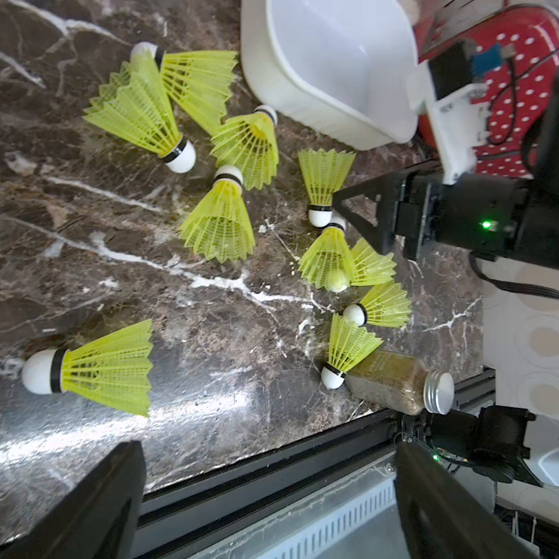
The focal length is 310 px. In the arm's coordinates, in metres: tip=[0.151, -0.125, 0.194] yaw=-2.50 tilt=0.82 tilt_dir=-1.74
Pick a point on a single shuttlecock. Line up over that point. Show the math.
Single shuttlecock: pixel (105, 368)
Where the gripper would land: (140, 374)
Gap right in the image: about -0.019 m
Gap up in the image: about 0.004 m
Image right, in the arm's axes = (cos(yaw), sin(yaw)) = (cos(-2.50), sin(-2.50)) = (-0.801, -0.598)
Image up, in the arm's axes = (-sin(yaw), cos(yaw)) = (0.598, -0.801)
Move = gap right * image right + gap up * image up = -0.019 * (-0.801, -0.598) + 0.004 * (0.598, -0.801) = (0.018, 0.008) m
Target = tip + move = (0.151, -0.125) + (0.018, 0.008) = (0.169, -0.117) m
Length of the move = sqrt(0.018^2 + 0.008^2) = 0.01970 m
Lined up already (within 0.02 m)? 0.01970 < 0.02, so yes
